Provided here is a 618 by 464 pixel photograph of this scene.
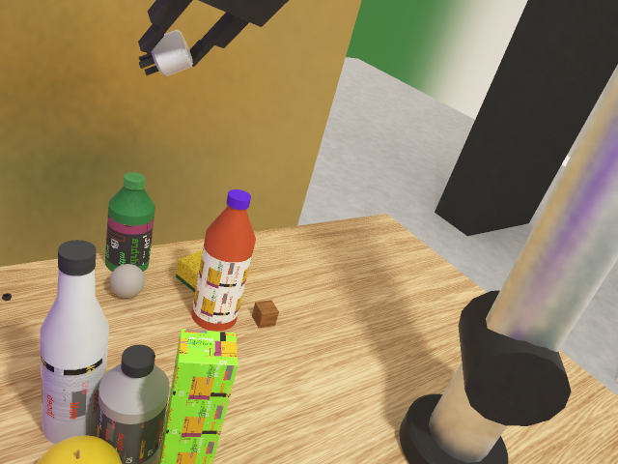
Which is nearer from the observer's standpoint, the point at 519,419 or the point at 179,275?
the point at 519,419

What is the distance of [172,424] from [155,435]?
0.09 meters

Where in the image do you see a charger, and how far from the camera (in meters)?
(168, 55), 0.458 meters

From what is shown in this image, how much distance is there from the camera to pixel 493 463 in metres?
0.60

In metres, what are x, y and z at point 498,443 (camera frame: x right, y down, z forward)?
(0.239, 0.266, 0.626)

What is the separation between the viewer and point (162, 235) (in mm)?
1241

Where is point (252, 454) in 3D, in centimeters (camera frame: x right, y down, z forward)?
(-6.4, 25.3, 56.5)

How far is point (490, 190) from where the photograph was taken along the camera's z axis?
2.63 metres

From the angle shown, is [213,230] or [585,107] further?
[585,107]

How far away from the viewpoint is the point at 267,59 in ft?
3.73

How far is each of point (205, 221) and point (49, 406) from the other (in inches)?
32.63

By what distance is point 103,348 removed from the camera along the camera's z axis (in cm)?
48.0

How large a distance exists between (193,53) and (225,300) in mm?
337

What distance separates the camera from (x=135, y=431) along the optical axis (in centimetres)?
47.6

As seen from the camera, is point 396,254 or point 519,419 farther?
point 396,254

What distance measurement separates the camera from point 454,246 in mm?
2638

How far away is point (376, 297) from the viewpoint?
88.8 cm

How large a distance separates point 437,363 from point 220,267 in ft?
1.24
